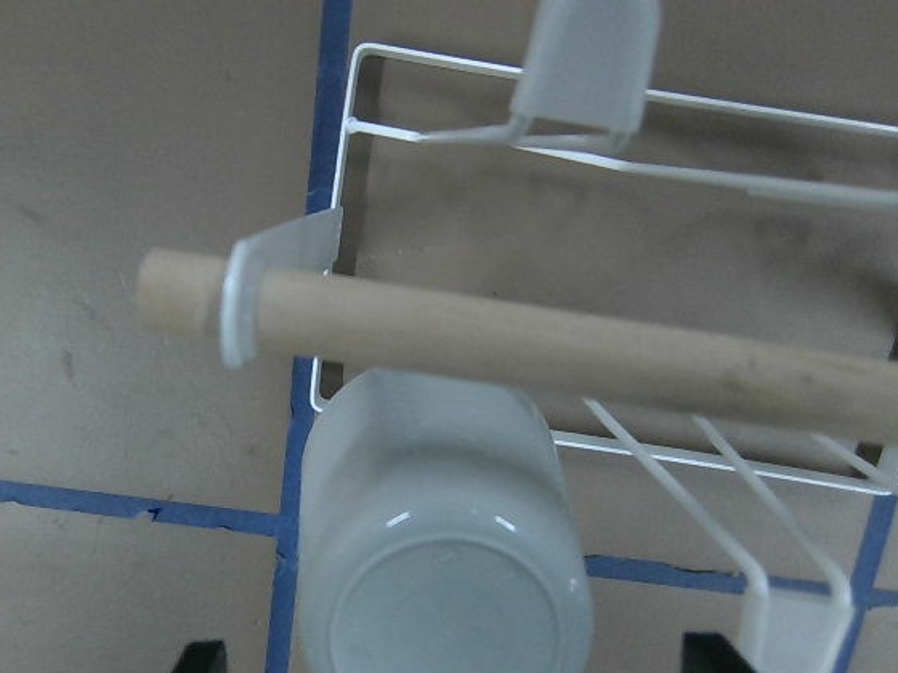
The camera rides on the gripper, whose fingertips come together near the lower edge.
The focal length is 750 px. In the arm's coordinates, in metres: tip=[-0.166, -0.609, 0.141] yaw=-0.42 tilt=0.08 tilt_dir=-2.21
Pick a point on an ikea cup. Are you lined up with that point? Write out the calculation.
Ikea cup: at (438, 616)
Going straight down, the gripper lands at: (450, 655)
Error right in the picture: about -0.003 m
Error up in the picture: about 0.018 m
Picture right, in the arm's axes = (cos(yaw), sin(yaw)) = (cos(-0.42), sin(-0.42)) = (0.913, -0.408)
Picture up, in the arm's axes = (-sin(yaw), cos(yaw)) = (0.408, 0.913)
Move = error right * picture right + error up * picture up = -0.003 * (0.913, -0.408) + 0.018 * (0.408, 0.913) = (0.005, 0.018) m
Goal = tip + move = (-0.166, -0.609) + (0.005, 0.018) = (-0.161, -0.591) m
Distance to move = sqrt(0.005^2 + 0.018^2) = 0.019 m
Lined up (within 0.02 m)? 0.019 < 0.02, so yes
